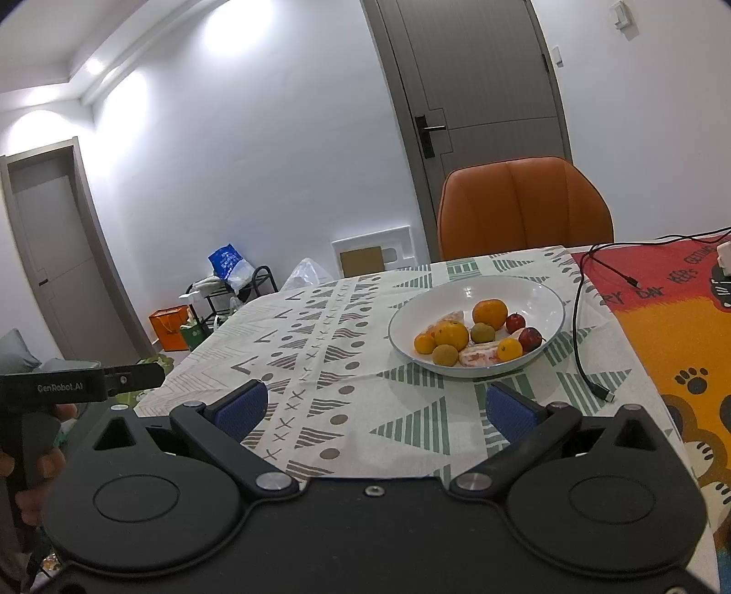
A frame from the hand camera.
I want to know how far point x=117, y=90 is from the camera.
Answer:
1.72 m
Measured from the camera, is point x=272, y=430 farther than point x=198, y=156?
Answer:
No
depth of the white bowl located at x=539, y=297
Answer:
0.39 m
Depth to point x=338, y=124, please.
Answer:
1.68 m
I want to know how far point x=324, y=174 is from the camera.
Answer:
1.82 m
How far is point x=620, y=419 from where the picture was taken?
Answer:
0.07 m
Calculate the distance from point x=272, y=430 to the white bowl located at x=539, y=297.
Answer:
0.35 m
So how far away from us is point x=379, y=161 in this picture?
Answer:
1.73 m
